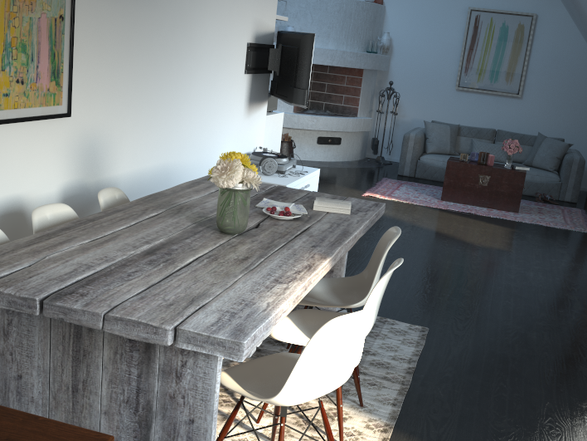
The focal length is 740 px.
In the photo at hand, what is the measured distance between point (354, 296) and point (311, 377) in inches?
52.9

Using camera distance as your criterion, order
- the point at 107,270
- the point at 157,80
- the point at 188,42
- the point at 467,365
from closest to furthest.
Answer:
the point at 107,270
the point at 467,365
the point at 157,80
the point at 188,42

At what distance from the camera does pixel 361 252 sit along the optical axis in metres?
6.19

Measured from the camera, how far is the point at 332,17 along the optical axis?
10.4m

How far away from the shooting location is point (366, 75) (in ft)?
36.2

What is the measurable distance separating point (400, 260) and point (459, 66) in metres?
8.50

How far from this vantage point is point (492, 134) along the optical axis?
10506 mm

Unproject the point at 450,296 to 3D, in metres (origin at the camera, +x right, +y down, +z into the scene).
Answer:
(1.14, 0.55, 5.32)

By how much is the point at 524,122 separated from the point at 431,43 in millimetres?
1820

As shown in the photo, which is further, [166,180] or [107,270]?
[166,180]

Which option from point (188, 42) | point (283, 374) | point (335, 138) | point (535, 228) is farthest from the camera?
point (335, 138)

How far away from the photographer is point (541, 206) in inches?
363

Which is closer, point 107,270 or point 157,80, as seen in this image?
point 107,270

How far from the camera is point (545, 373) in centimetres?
414

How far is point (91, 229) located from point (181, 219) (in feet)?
1.54

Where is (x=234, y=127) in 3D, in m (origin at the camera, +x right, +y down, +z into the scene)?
(-0.51, -0.80, 6.36)

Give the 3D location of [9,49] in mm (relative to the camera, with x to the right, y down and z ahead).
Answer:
(-1296, -778, 3398)

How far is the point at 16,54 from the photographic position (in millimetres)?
3448

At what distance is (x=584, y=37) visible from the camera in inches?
410

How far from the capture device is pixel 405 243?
6653mm

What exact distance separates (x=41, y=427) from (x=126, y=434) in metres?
1.28

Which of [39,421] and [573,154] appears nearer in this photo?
[39,421]

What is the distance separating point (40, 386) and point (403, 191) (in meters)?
6.98
